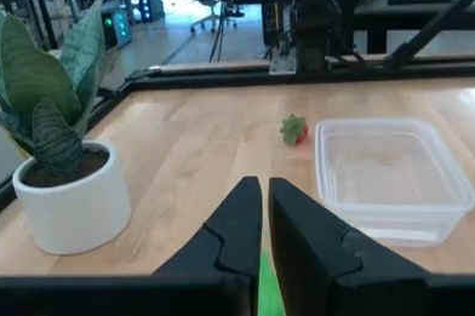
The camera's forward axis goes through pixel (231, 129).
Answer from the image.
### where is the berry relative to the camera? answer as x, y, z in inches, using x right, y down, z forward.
[3.4, 0.0, 20.9]

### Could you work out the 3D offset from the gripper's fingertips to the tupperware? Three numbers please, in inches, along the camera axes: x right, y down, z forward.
[6.7, 1.2, 12.9]

